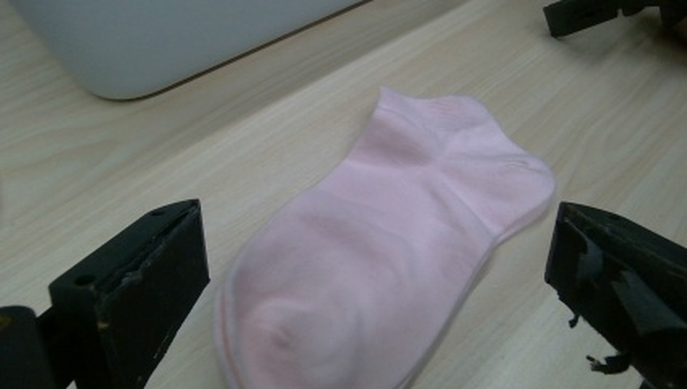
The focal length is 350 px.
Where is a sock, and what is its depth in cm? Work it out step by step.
Pixel: (342, 294)
Opposite edges: (296, 198), (448, 319)
Apparent size = √((448 - 296)² + (319 - 198)²) = 194 px
Physical size ≈ 8.7 cm
Distance from the camera = focal length · physical size / apparent size = 350 · 8.7 / 194 = 15.7 cm
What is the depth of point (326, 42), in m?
0.23
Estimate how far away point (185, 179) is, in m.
0.17
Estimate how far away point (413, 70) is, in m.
0.23
